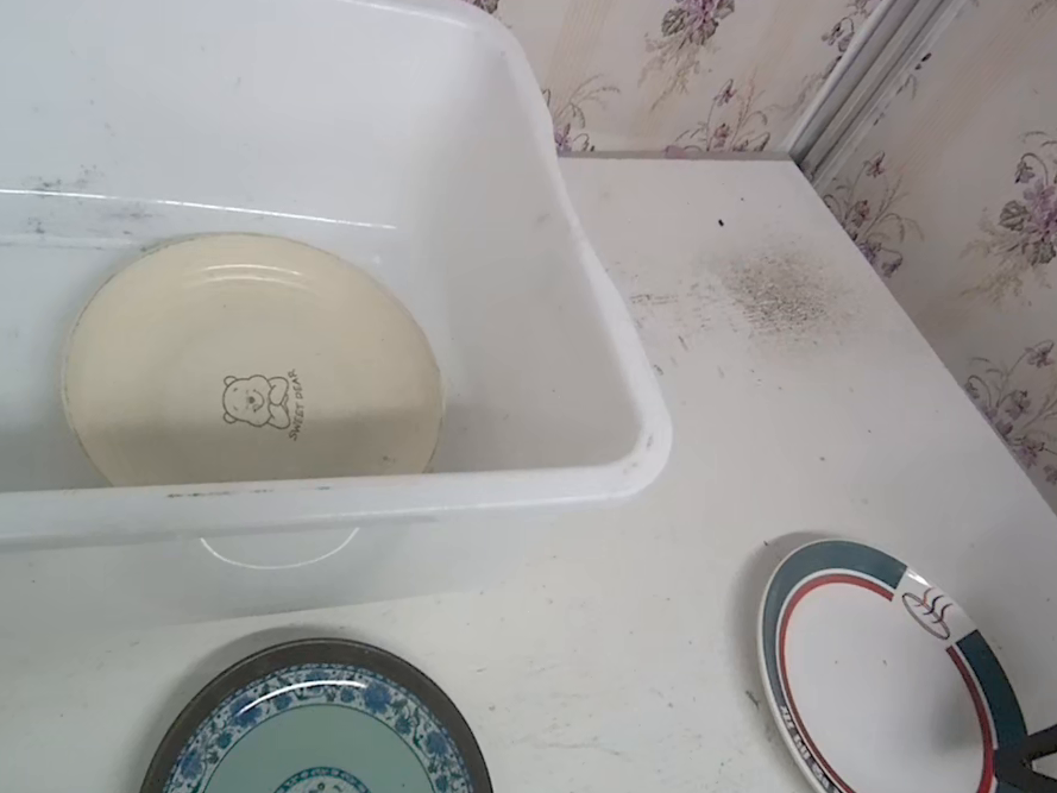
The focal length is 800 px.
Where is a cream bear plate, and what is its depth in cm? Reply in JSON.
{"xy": [252, 364], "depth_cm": 44.1}
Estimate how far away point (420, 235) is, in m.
0.542
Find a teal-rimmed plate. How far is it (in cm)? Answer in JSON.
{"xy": [894, 700], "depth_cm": 47.9}
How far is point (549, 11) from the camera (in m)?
0.627
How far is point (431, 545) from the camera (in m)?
0.335
